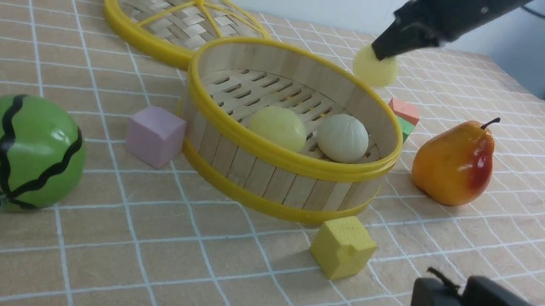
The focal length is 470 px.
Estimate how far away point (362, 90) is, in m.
0.52
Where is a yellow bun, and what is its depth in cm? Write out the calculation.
Pixel: (375, 71)
Edge pixels: (355, 58), (396, 78)
Size in pixels = √((396 - 355)² + (78 - 58)²) = 46 px
True size ≈ 5.5 cm
Depth = focal length · true size / size in pixels = 470 · 5.5 / 46 = 56.2 cm
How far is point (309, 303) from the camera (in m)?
0.35
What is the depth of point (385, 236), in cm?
43.9
